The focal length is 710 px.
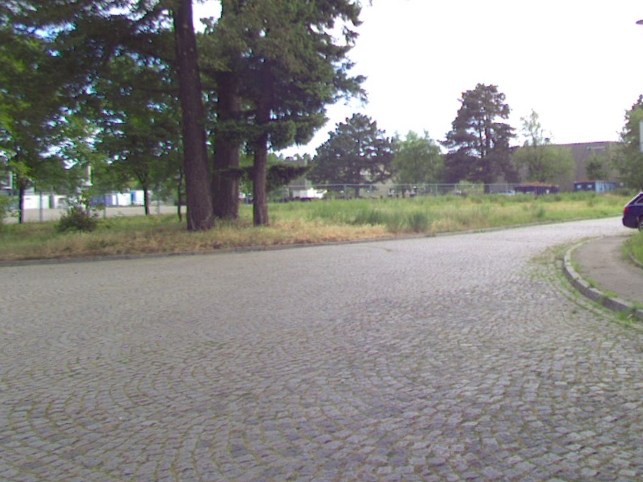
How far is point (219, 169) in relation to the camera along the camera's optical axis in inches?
995

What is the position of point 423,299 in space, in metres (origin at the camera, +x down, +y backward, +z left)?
(0.85, -10.40, -1.51)

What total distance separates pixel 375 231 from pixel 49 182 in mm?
25351

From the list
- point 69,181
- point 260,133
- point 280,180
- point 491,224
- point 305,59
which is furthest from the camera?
point 69,181

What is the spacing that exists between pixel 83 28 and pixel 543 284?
15180 millimetres

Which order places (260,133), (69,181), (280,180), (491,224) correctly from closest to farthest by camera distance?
(260,133)
(280,180)
(491,224)
(69,181)

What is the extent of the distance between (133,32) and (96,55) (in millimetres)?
1958

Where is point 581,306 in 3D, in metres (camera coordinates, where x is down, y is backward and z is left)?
(0.91, -9.50, -3.62)

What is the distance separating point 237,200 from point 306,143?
3.91 m

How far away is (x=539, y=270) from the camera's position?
1415 centimetres

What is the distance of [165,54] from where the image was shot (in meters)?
22.8

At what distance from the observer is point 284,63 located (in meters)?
19.7

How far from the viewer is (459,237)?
2580cm

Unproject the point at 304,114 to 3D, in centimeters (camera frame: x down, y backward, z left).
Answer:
(-384, -2218, 47)

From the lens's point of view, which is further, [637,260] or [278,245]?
[278,245]

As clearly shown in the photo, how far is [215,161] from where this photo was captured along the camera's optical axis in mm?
25381

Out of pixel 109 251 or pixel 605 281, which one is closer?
pixel 605 281

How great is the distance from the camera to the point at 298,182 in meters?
24.2

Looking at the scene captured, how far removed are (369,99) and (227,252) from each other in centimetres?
1233

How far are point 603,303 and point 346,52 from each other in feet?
45.7

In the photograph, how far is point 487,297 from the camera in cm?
1054

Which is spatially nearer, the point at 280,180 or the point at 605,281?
the point at 605,281

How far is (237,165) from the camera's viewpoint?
25.6 m
